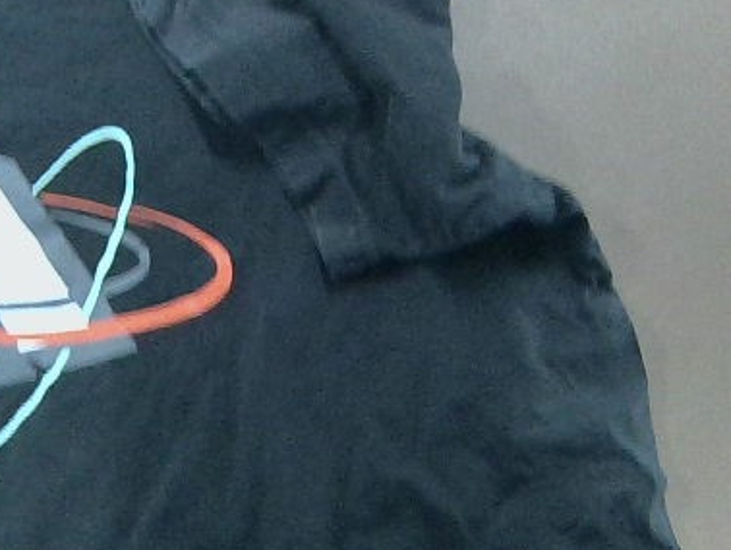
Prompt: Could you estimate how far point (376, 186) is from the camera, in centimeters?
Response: Around 40 cm.

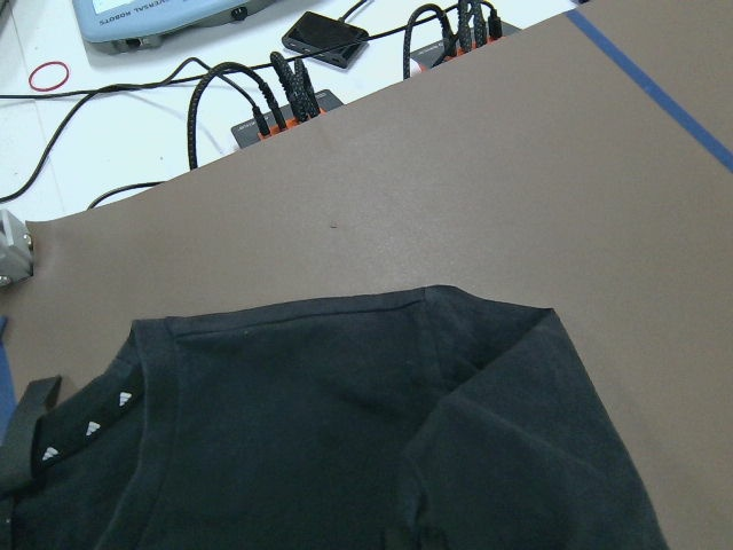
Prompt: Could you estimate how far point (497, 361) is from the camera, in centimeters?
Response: Around 24 cm.

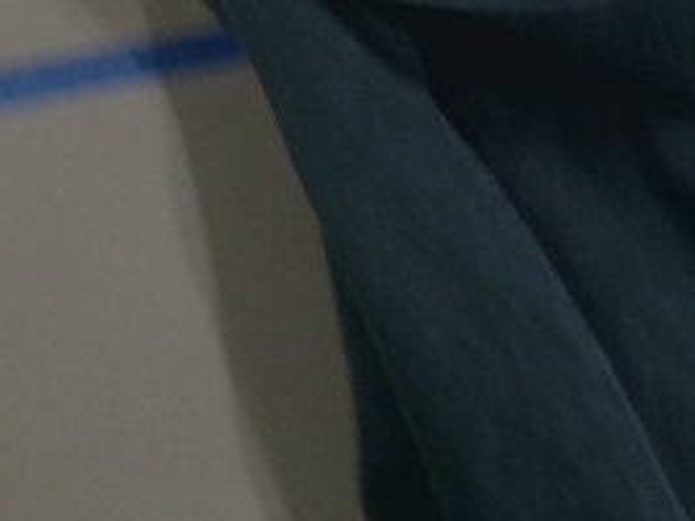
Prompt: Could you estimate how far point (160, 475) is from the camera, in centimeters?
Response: Around 25 cm.

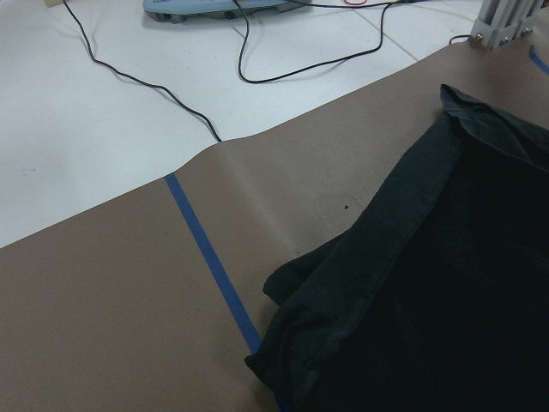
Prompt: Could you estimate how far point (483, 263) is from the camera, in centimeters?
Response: Around 30 cm.

